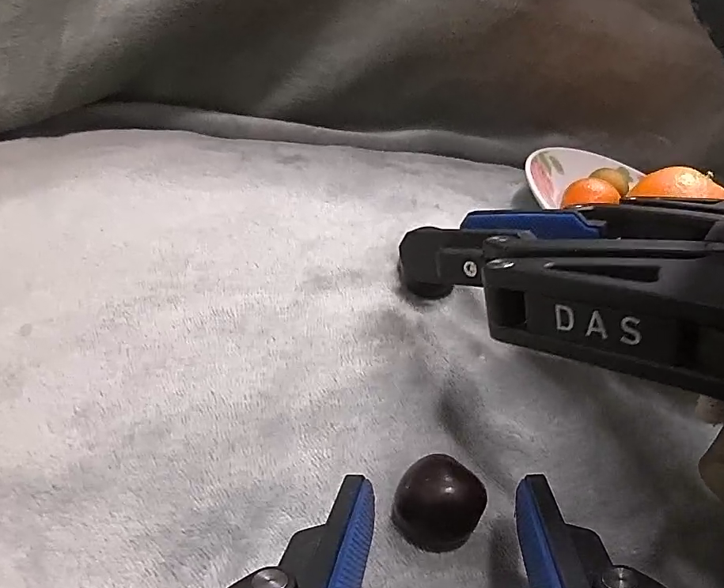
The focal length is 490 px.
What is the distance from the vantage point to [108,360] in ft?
0.465

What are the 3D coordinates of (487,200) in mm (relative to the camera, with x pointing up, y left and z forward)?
(54, -69, 264)

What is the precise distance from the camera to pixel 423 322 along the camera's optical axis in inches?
7.19

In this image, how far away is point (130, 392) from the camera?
13.5cm

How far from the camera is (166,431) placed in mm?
129

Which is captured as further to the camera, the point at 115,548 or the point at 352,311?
the point at 352,311

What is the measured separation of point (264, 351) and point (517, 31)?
23.2cm

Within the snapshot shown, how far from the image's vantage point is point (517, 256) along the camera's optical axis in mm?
111

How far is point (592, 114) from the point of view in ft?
0.997

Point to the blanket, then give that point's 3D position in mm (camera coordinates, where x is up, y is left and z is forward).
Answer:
(100, 392), at (-27, 82, 133)

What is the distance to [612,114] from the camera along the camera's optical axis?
305 mm

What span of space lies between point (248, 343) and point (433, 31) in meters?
0.203

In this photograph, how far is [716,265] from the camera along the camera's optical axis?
0.236 feet

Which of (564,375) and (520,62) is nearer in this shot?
(564,375)

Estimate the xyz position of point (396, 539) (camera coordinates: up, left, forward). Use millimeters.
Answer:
(-65, -7, 117)

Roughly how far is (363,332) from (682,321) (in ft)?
0.382

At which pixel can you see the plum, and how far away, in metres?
(437,503), 0.112 metres

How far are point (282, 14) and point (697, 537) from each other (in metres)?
0.311
